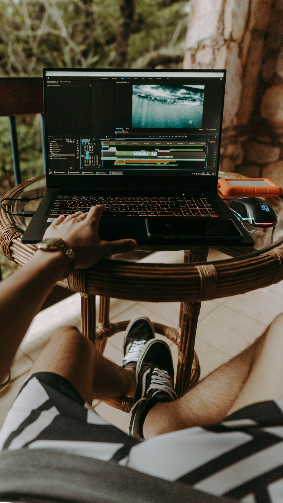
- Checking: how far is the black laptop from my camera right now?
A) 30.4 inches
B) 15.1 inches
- A) 30.4 inches
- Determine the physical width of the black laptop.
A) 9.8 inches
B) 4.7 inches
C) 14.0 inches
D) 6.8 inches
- C) 14.0 inches
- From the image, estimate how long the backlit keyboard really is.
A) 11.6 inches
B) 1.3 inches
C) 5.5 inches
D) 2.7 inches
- A) 11.6 inches
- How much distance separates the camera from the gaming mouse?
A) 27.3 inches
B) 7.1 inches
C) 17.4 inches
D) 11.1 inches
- A) 27.3 inches
